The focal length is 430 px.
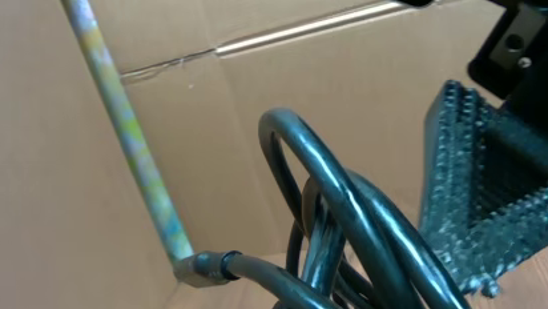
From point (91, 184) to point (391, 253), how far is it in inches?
29.96

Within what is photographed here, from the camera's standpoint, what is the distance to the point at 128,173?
0.856 metres

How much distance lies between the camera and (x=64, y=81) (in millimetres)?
747

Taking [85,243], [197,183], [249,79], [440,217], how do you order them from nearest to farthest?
[440,217]
[85,243]
[249,79]
[197,183]

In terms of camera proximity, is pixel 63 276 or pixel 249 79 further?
pixel 249 79

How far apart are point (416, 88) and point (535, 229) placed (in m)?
0.651

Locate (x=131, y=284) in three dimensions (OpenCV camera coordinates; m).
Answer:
(-0.261, 0.238, 0.808)

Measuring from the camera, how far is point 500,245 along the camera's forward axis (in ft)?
0.343

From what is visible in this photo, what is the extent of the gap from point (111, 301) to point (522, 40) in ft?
2.526

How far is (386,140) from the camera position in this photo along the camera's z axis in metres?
0.771

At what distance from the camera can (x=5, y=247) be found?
1.978 feet

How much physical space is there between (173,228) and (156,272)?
114 millimetres

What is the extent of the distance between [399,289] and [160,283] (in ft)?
2.912

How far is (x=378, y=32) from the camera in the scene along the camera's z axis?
2.315 ft

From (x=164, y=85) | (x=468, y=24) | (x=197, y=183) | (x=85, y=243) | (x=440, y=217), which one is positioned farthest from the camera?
(x=197, y=183)

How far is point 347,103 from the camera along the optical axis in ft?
2.504

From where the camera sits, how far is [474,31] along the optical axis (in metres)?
0.666

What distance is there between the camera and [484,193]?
0.383 feet

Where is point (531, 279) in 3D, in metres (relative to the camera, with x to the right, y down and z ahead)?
(0.402, 0.194, 0.632)

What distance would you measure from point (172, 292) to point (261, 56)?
519mm

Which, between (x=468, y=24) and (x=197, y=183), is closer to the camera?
(x=468, y=24)

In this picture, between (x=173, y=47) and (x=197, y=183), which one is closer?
(x=173, y=47)

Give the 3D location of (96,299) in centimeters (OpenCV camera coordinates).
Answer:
(-29.0, 23.8, 72.6)
